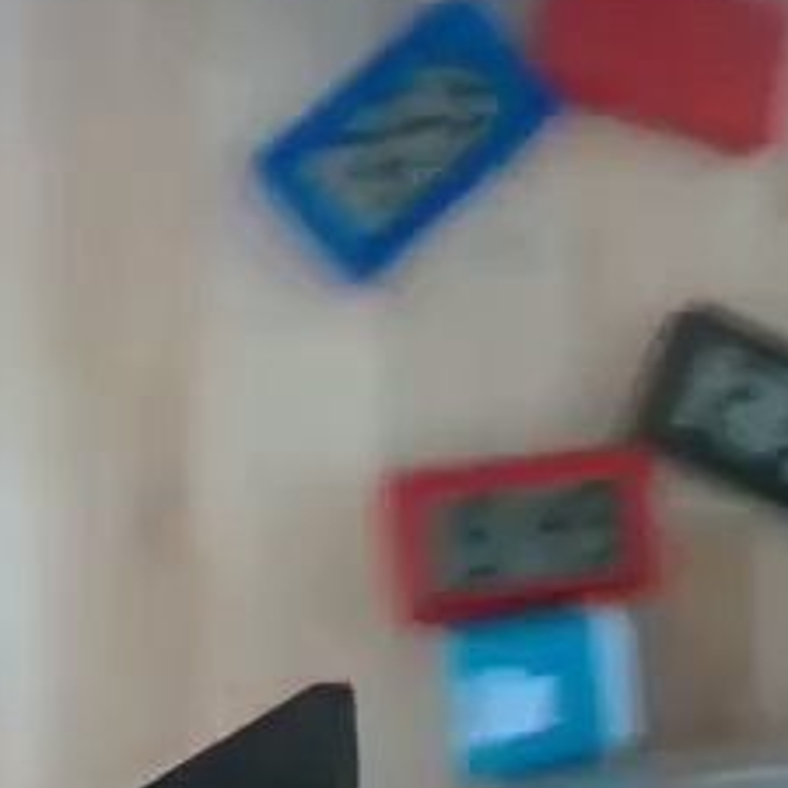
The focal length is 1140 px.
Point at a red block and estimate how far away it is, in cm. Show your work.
Location: (660, 36)
Edge pixels: (539, 5), (783, 79)
Apparent size = √((783 − 539)² + (79 − 5)²) = 255 px
Real size ≈ 6.1 cm
Depth = focal length × real size / apparent size = 1140 × 6.1 / 255 = 27.3 cm
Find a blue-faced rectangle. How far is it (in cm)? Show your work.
Location: (443, 103)
Edge pixels: (303, 225), (513, 45)
Apparent size = √((513 − 303)² + (225 − 45)²) = 277 px
Real size ≈ 6.3 cm
Depth = focal length × real size / apparent size = 1140 × 6.3 / 277 = 25.9 cm
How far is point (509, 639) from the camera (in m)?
0.246
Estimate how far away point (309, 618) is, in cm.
26.5
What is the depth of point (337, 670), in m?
0.267
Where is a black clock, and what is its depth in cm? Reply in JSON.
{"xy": [754, 411], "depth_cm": 27.6}
